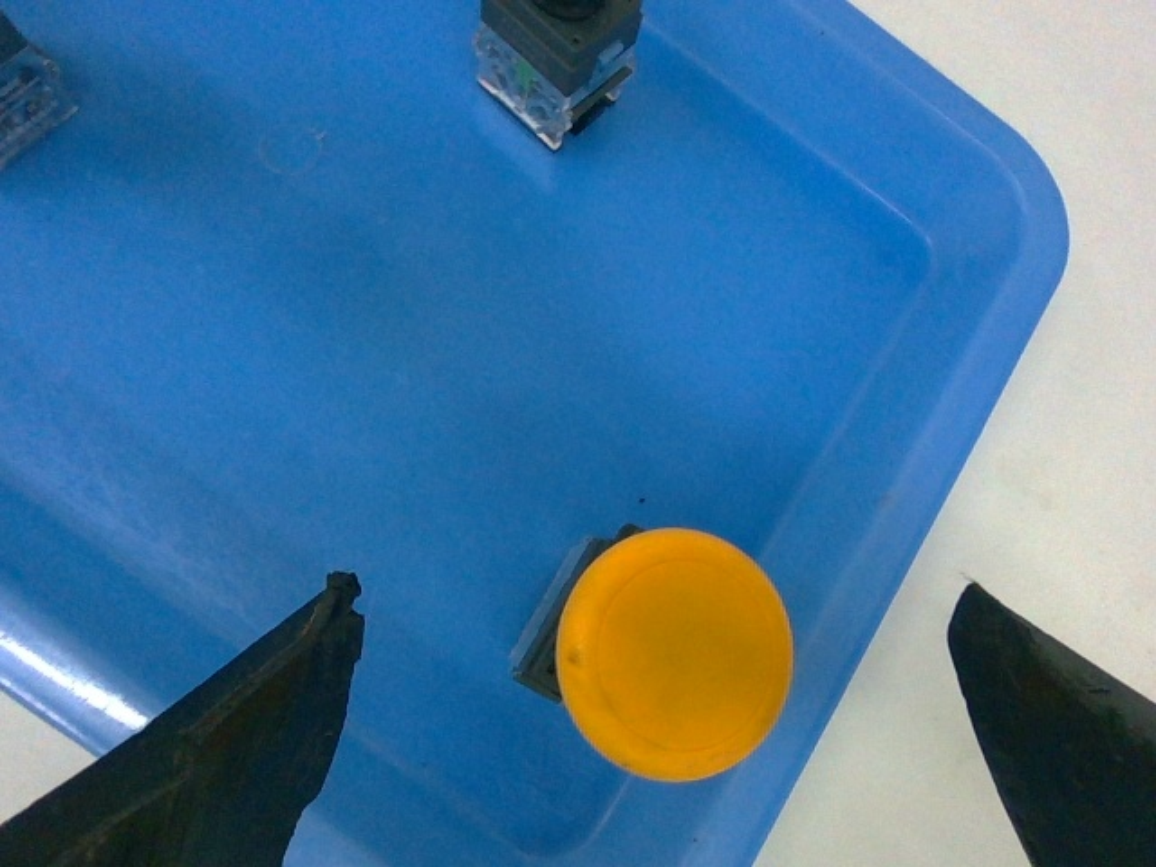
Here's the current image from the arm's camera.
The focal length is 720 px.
> What's the grasp width for the yellow button in cm?
Roughly 4 centimetres
